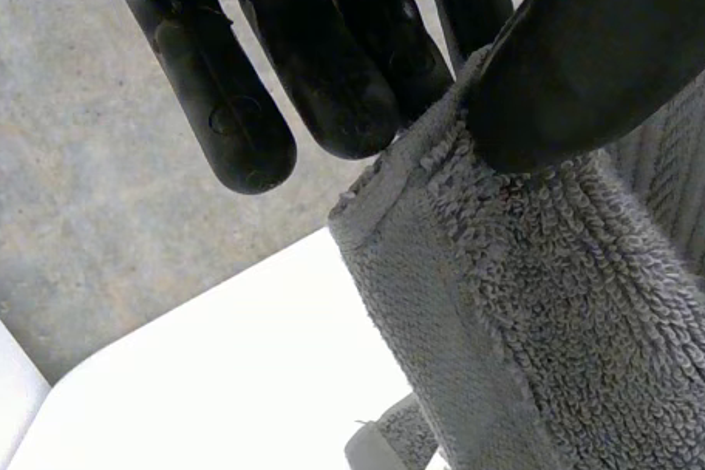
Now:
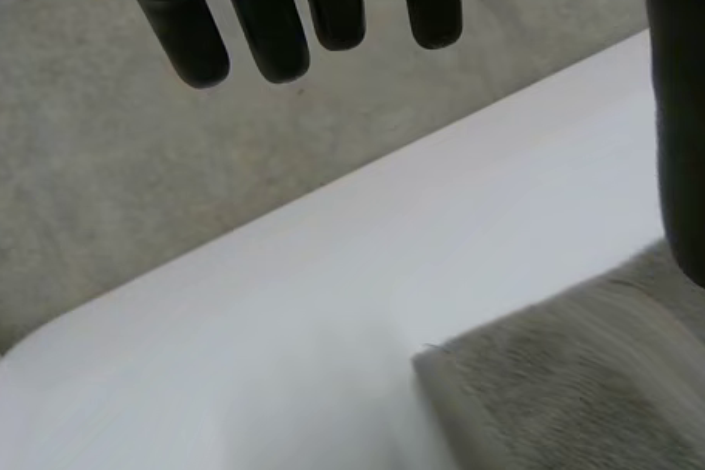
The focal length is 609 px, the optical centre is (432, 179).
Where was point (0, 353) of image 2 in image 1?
[50, 384]
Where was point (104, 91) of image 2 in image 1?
[143, 129]
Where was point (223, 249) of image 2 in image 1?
[258, 275]
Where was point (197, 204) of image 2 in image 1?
[232, 234]
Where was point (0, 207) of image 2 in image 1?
[49, 243]
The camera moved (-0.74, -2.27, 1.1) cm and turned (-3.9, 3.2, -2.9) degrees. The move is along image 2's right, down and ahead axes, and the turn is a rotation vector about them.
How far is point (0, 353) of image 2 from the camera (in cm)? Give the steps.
Match in image 1: (50, 384)
Lens distortion: small
Without the rotation = (50, 384) rotated by (3.9, -3.2, 2.9) degrees = (0, 325)
Parallax in y = 325 - 353 = -28 px
Pixels from centre = 325 - 179 = 146 px
Depth = (focal length * move down - pixels from centre * move ahead) / parallax = (609 * (-2.27) - 146 * 1.1) / (-28) = (-1382.43 - 160.6) / (-28) = -1543.03 / (-28) = 55.1 cm
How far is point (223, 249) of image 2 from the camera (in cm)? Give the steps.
Match in image 1: (258, 275)
Lens distortion: small
Without the rotation = (258, 275) rotated by (3.9, -3.2, 2.9) degrees = (218, 224)
Parallax in y = 224 - 249 = -25 px
Pixels from centre = 224 - 179 = 45 px
Depth = (focal length * move down - pixels from centre * move ahead) / parallax = (609 * (-2.27) - 45 * 1.1) / (-25) = (-1382.43 - 49.5) / (-25) = -1431.93 / (-25) = 57.3 cm
